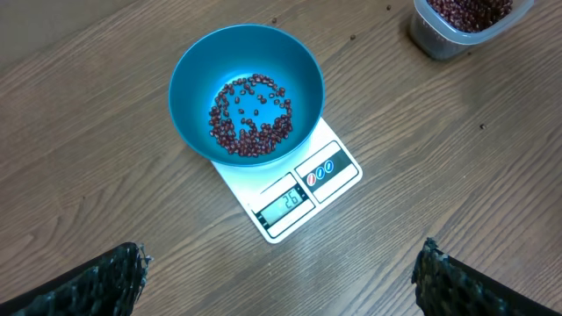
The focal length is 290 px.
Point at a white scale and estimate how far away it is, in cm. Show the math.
Location: (284, 190)
Opposite edges: (242, 205), (337, 137)
Apparent size = √((337 - 242)² + (205 - 137)²) = 117 px
Physical size ≈ 15.1 cm
Depth = focal length · physical size / apparent size = 290 · 15.1 / 117 = 37.4 cm
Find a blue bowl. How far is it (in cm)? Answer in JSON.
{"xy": [244, 49], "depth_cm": 35.0}
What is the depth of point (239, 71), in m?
0.37
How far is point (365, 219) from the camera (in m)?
0.37
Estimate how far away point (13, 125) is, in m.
0.40
